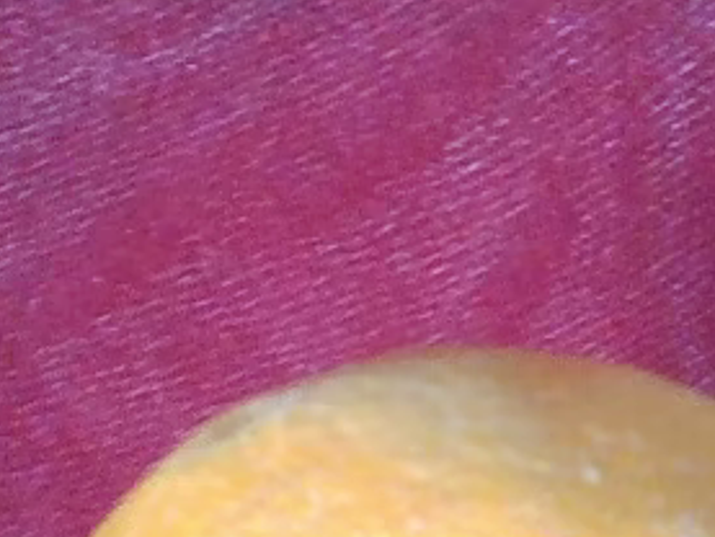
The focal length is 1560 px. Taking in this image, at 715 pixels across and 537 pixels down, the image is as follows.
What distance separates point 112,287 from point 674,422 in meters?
0.220

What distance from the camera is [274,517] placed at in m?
0.090

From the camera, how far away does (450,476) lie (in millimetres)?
88

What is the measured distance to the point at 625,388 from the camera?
0.323ft

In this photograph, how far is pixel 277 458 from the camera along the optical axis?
0.094 m

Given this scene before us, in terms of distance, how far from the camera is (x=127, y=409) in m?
0.309

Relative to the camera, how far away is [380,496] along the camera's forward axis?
88mm

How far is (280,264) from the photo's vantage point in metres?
0.301

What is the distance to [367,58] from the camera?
0.960 ft

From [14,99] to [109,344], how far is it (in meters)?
0.049

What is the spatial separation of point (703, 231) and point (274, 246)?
0.081 metres

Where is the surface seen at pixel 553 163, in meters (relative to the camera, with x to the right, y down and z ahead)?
(0.037, -0.019, 0.293)

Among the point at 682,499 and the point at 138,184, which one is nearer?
the point at 682,499

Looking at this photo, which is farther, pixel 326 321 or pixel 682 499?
pixel 326 321

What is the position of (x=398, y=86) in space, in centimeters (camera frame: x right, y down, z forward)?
(0.8, -3.3, 29.3)

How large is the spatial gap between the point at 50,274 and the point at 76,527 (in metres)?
0.051

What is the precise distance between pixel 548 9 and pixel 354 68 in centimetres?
3.7

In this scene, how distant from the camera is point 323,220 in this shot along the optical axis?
0.299 m

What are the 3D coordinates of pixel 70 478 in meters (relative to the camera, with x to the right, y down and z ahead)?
(-0.057, 0.042, 0.312)

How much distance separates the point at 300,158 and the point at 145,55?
0.034 metres
